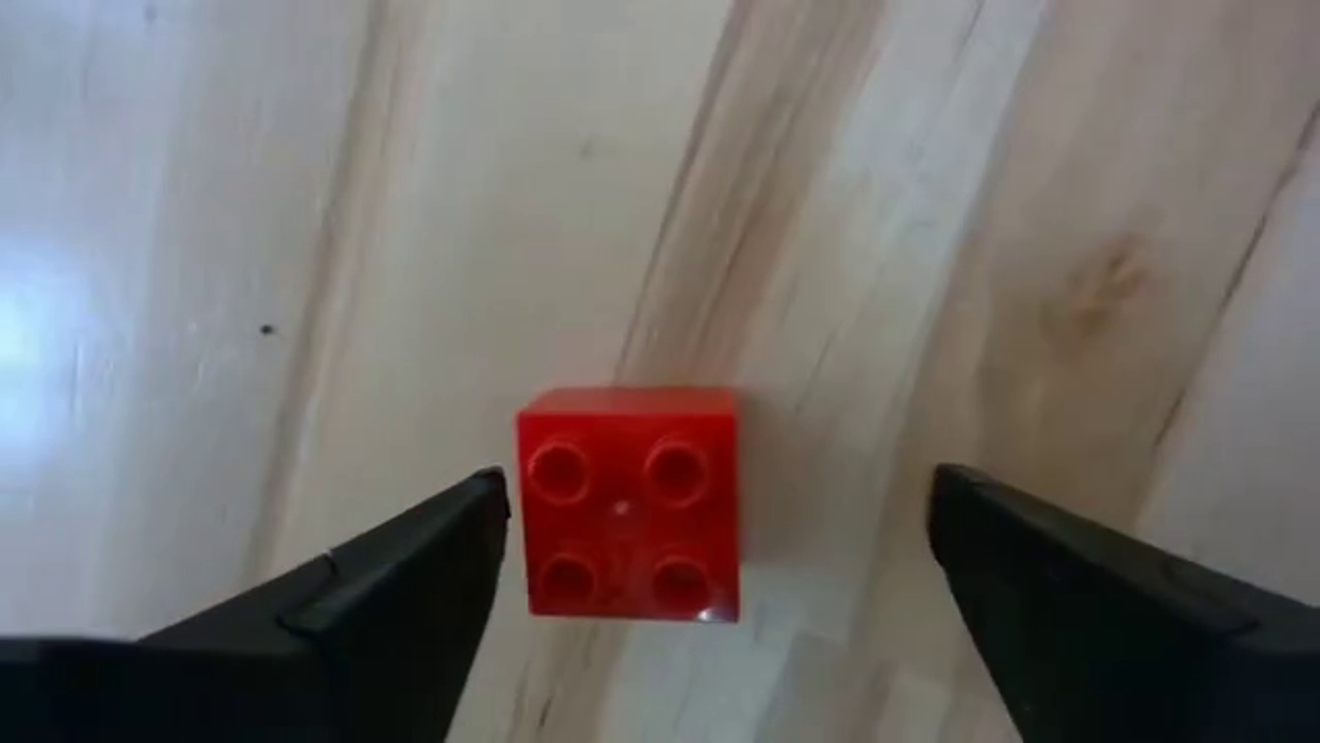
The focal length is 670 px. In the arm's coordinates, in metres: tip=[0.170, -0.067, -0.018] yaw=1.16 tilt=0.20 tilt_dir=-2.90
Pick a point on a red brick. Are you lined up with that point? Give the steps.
Red brick: pixel (625, 531)
Spot straight below the gripper: (727, 495)
Gap right in the picture ≈ -0.012 m
Gap up in the picture ≈ 0.005 m, ignoring height (the point only appears below the landing spot because of the viewpoint)
Picture right, in the arm's axes = (cos(yaw), sin(yaw)) = (cos(1.16), sin(1.16)) = (0.399, 0.917)
Picture up, in the arm's axes = (-sin(yaw), cos(yaw)) = (-0.917, 0.399)
Move = gap right × picture right + gap up × picture up = -0.012 × (0.399, 0.917) + 0.005 × (-0.917, 0.399) = (-0.009, -0.009) m
Goal = tip + move = (0.170, -0.067) + (-0.009, -0.009) = (0.161, -0.076) m
Distance to move = √((-0.009)² + (-0.009)²) = 0.013 m
Lined up (within 0.02 m)? 0.013 < 0.02, so yes
